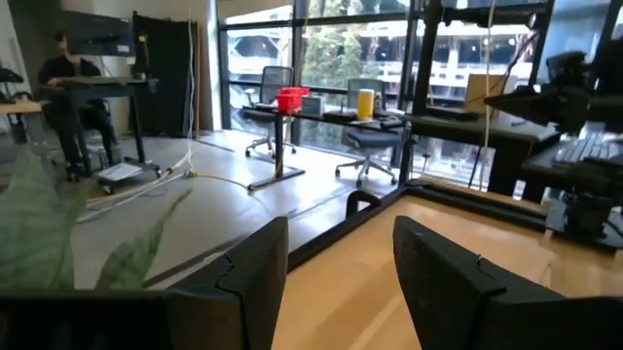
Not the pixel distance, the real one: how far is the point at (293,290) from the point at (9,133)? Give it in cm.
317.6 cm.
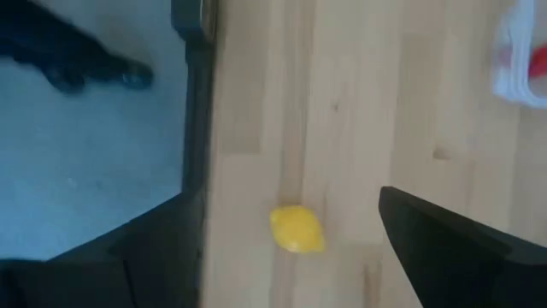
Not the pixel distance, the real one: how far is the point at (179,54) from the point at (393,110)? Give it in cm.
23.3 cm.
